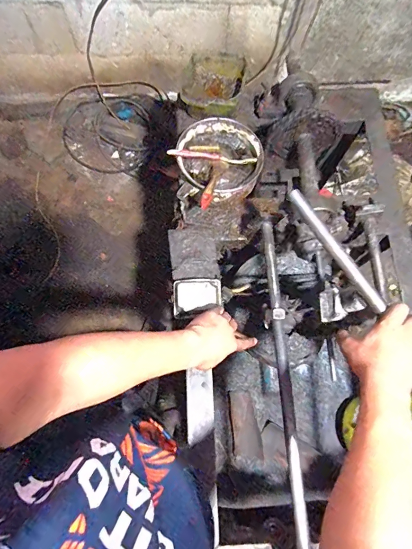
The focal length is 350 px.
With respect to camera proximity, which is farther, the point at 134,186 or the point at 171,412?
the point at 134,186

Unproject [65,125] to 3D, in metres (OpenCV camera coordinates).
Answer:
(-0.642, -0.681, 1.584)

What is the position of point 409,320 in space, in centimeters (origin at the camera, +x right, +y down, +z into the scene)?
(27.8, 6.3, 47.2)

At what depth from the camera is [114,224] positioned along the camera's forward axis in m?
1.520

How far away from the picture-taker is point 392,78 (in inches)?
60.90

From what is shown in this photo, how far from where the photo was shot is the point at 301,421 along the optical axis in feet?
3.437

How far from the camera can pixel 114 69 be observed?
4.833 ft

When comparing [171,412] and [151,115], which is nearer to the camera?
[171,412]

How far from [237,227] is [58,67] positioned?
3.960 feet

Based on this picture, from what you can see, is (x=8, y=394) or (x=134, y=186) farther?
(x=134, y=186)

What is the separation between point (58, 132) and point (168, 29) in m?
0.653

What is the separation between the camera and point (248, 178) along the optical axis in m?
0.735

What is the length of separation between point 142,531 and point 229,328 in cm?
30.9

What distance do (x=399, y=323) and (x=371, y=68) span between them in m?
1.478

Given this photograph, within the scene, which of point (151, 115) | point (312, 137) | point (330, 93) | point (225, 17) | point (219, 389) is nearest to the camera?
point (312, 137)

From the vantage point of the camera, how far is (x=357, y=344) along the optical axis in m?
0.457

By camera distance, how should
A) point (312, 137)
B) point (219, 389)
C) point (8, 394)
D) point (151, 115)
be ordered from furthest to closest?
point (151, 115) → point (219, 389) → point (312, 137) → point (8, 394)

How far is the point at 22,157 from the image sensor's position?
1.582 m

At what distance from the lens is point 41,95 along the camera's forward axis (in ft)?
5.082

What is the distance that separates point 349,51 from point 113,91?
1.020 metres

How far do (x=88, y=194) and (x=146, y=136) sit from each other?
1.202 ft

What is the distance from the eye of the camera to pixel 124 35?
1.342 metres

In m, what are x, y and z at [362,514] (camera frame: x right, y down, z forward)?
(0.130, 0.200, 0.289)
